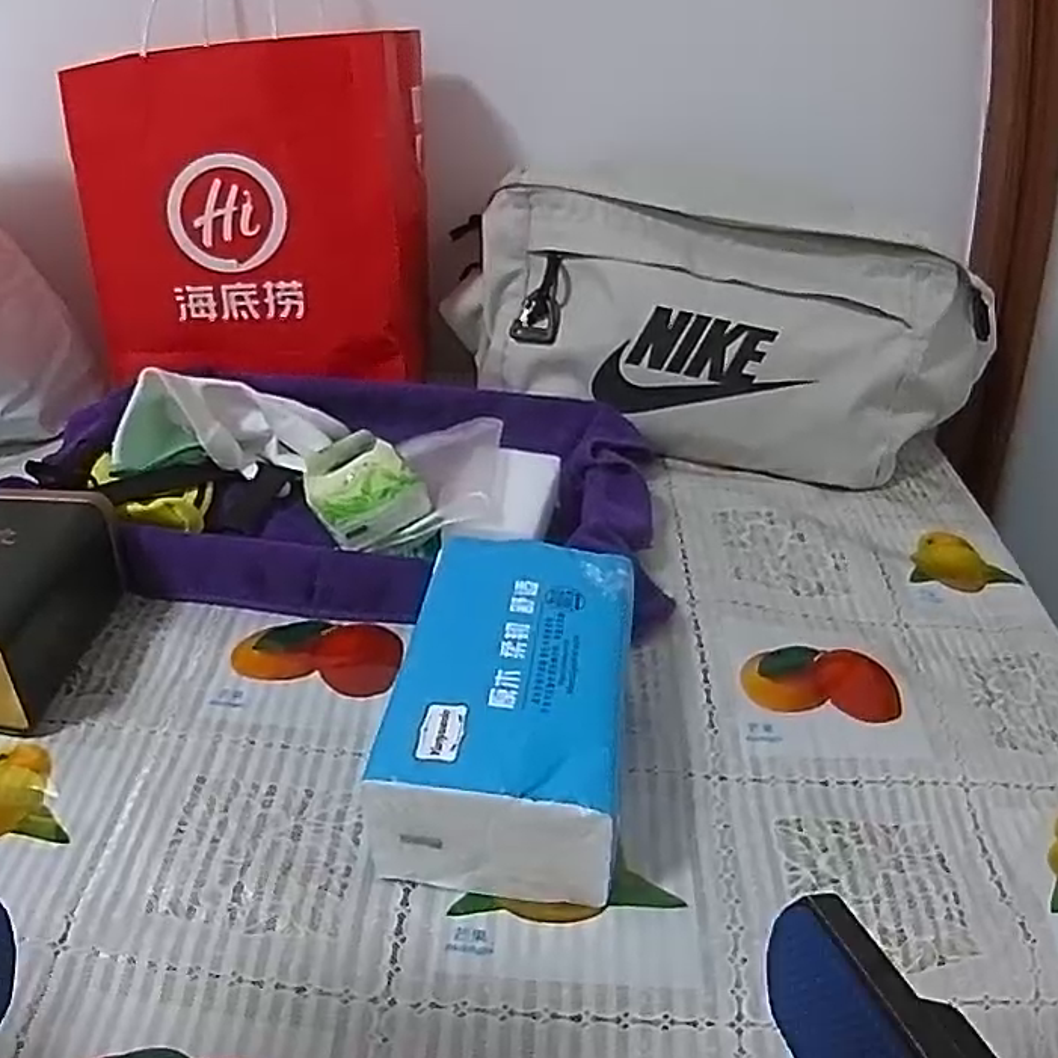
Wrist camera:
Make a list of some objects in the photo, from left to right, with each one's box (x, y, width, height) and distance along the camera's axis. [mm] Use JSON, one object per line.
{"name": "red paper bag", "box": [60, 30, 367, 350], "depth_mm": 565}
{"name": "purple fabric basket", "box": [62, 376, 610, 253], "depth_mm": 464}
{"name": "blue tissue pack", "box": [361, 539, 273, 367], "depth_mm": 312}

